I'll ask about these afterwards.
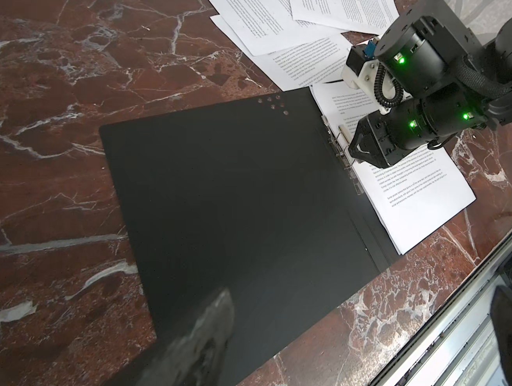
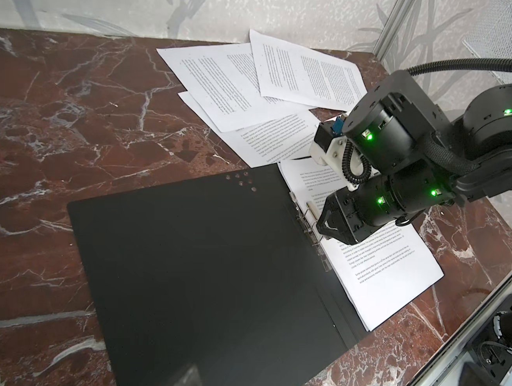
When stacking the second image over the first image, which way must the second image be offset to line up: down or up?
up

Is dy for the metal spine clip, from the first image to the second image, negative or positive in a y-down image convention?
positive

